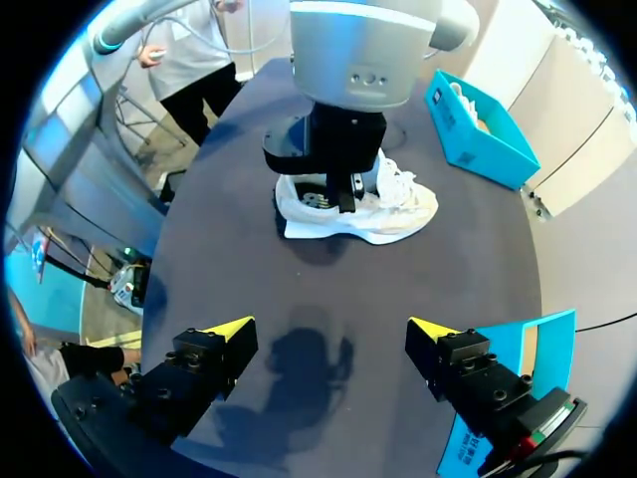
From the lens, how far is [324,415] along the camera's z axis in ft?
0.85

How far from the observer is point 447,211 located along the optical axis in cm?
40.9

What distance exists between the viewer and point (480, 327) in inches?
12.88

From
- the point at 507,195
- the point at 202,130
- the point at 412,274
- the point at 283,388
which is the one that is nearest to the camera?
the point at 283,388

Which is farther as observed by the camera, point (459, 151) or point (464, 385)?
point (459, 151)

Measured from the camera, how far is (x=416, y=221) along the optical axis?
1.104ft

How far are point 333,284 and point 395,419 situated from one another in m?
0.28

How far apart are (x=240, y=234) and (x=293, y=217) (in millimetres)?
118

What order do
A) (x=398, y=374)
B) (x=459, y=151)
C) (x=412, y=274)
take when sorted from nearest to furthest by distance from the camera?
(x=398, y=374), (x=412, y=274), (x=459, y=151)

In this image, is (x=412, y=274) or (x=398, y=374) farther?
(x=412, y=274)

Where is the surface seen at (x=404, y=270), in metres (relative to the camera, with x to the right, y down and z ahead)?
(0.129, 0.045, 0.356)

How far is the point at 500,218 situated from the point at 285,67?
0.92 m

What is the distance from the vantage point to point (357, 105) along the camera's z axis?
113 mm

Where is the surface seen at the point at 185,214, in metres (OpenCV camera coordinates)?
(-0.303, -0.063, 0.355)

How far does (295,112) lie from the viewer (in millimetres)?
479

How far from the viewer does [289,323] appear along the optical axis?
31.0 cm

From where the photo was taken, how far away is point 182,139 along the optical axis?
4.579ft

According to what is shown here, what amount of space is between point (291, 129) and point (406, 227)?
0.24 m

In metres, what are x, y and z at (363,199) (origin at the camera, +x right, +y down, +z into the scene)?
(0.042, -0.061, 0.275)

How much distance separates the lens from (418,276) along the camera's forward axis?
354mm

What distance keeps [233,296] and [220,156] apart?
322mm

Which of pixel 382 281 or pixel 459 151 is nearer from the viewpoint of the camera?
pixel 382 281

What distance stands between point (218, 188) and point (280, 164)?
0.901ft
